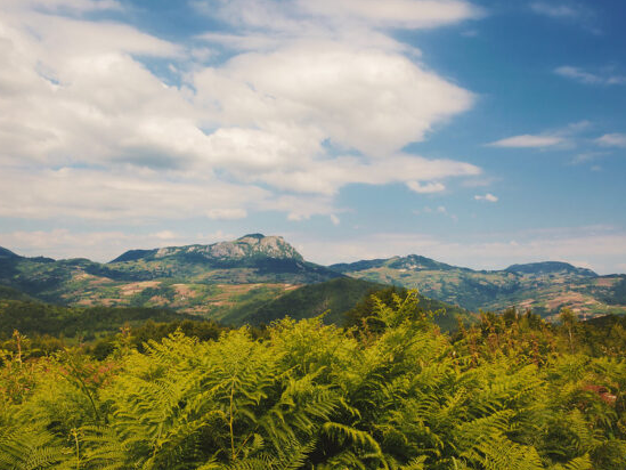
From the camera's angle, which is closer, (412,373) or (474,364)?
(412,373)

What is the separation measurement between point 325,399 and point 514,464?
1.25 meters

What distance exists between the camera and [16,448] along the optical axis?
235 centimetres

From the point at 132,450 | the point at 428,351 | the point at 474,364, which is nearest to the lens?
the point at 132,450

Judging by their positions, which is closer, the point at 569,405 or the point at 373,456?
the point at 373,456

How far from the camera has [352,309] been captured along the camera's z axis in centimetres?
6162

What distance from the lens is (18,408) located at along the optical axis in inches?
126

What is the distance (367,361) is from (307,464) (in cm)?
90

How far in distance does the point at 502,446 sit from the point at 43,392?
372 cm

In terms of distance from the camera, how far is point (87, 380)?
363 centimetres

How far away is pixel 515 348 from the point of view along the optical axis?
266 inches

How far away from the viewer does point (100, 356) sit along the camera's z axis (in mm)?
6322

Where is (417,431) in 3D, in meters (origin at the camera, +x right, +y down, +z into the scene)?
(0.72, 1.37, 2.51)

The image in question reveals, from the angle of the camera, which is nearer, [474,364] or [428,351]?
[428,351]

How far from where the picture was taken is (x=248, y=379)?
2521 mm

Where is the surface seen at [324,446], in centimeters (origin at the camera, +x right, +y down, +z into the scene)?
(8, 153, 258)

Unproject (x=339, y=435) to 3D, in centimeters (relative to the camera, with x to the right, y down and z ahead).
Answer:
(18, 140, 250)

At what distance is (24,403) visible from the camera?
3115 mm

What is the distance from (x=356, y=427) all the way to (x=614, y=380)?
3.99 m

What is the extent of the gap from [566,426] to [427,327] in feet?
4.94

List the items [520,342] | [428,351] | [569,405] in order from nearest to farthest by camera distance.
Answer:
[428,351], [569,405], [520,342]

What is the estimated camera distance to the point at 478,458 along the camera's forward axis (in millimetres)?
2292

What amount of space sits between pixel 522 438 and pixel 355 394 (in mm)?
1560
